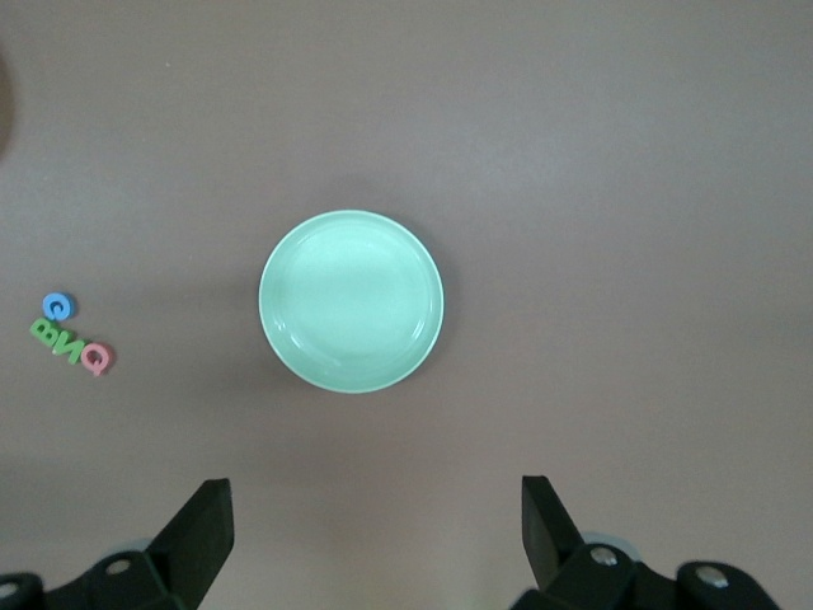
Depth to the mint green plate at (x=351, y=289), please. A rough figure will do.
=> 55 cm.
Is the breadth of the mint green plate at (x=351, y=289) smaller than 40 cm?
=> Yes
